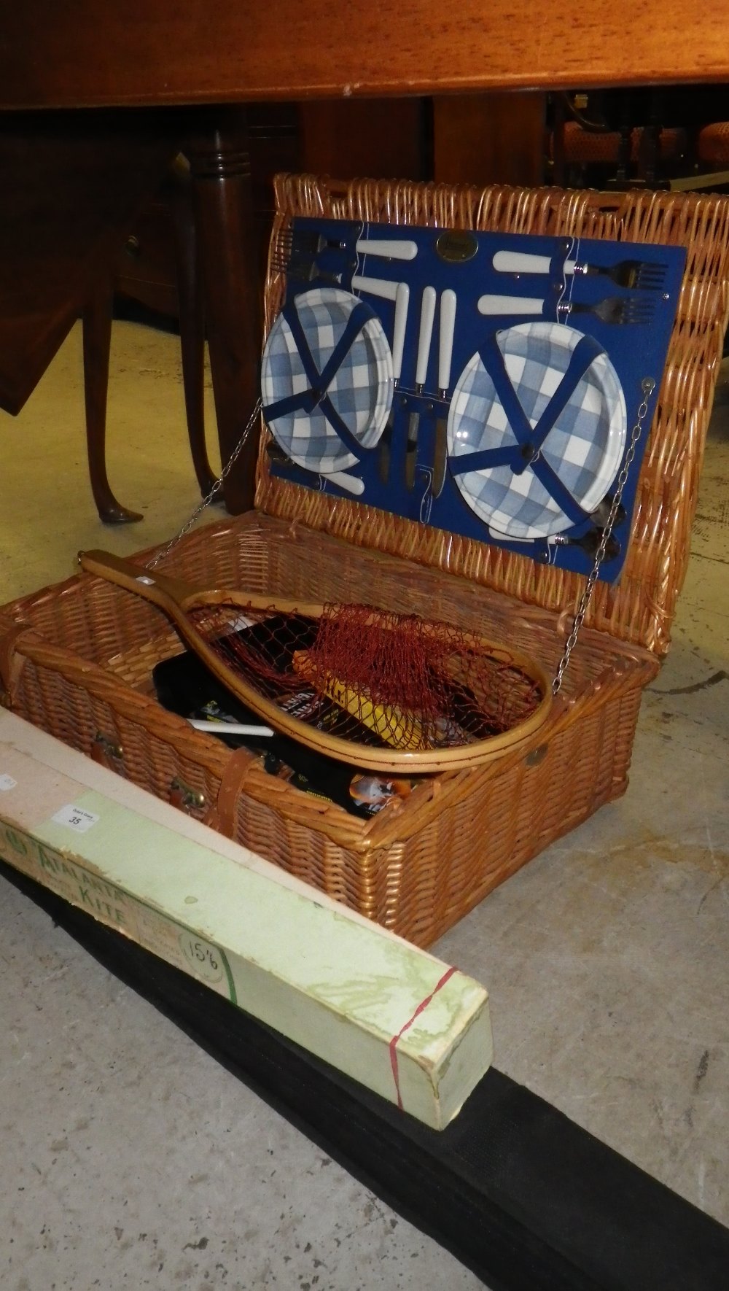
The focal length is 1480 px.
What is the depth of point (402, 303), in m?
1.251
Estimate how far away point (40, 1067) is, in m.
1.029
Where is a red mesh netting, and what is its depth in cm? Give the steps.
Location: (375, 673)
Edges: (199, 632), (534, 707)
Apparent size = √((534 - 199)² + (707 - 632)²) = 343 px
True size ≈ 28.1 cm
Depth = focal length · true size / apparent size = 1480 · 28.1 / 343 = 121.2 cm
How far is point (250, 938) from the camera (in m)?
0.935
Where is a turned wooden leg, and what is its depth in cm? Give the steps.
Location: (229, 286)
Edges: (222, 107), (241, 510)
Apparent size = √((241 - 222)² + (510 - 107)²) = 403 px
True size ≈ 44.9 cm
Depth = focal length · true size / apparent size = 1480 · 44.9 / 403 = 164.9 cm
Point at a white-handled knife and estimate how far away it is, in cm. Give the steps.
Location: (442, 387)
Edges: (437, 496), (448, 289)
Apparent size = √((448 - 437)² + (496 - 289)²) = 207 px
True size ≈ 17.2 cm
Depth = focal length · true size / apparent size = 1480 · 17.2 / 207 = 123.0 cm
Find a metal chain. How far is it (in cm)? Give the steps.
Location: (606, 534)
Edges: (555, 692), (650, 377)
Apparent size = √((650 - 555)² + (692 - 377)²) = 329 px
True size ≈ 24.8 cm
Depth = focal length · true size / apparent size = 1480 · 24.8 / 329 = 111.6 cm
